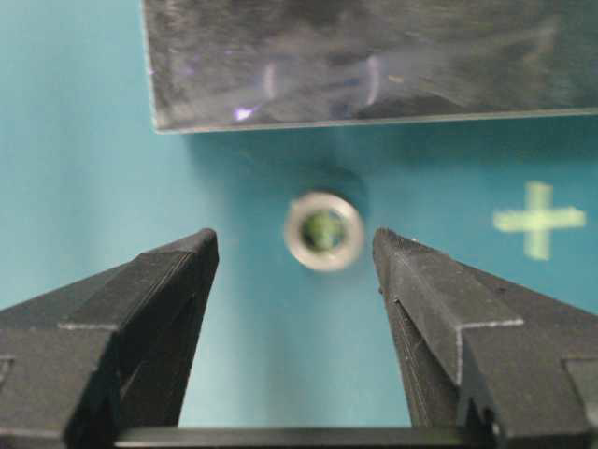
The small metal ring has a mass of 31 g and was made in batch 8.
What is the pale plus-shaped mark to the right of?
The plus-shaped mark is to the right of the small metal ring.
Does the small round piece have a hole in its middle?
Yes, it does.
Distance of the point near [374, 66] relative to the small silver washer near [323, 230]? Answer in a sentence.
The 3D distance between the small silver washer near [323, 230] and the point near [374, 66] comes to 2.3 in.
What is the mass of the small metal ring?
The small metal ring has a mass of 31 g.
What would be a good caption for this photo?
Gripper above a small metal ring
